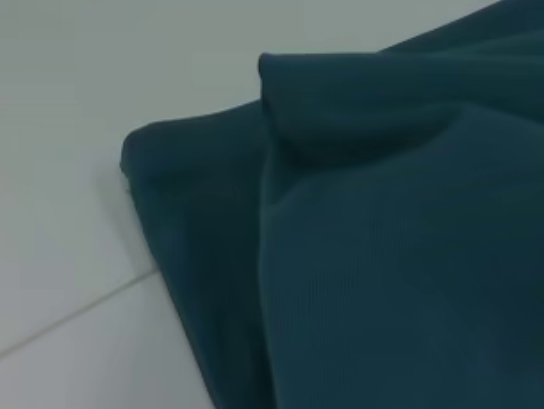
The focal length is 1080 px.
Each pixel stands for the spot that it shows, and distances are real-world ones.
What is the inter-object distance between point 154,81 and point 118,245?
80 mm

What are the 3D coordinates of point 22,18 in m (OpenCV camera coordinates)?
(-0.101, -0.075, 0.432)

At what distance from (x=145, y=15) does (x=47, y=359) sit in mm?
166

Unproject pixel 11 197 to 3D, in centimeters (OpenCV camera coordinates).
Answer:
(-8.4, -0.2, 34.8)

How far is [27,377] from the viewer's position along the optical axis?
29.1 centimetres

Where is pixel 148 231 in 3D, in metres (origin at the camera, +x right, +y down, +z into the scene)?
(-0.036, 0.008, 0.317)

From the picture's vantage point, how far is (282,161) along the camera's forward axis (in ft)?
1.022

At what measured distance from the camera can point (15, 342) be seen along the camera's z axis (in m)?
0.302

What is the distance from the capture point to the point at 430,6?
14.75 inches

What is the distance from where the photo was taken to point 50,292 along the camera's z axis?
31.3cm

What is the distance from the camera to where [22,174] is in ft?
1.168

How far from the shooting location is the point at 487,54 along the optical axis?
318mm

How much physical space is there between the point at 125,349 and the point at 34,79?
0.471 feet

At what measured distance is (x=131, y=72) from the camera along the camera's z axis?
15.20 inches

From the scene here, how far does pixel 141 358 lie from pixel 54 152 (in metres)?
0.100

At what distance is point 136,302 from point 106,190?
2.04 inches

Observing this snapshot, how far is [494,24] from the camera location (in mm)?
358
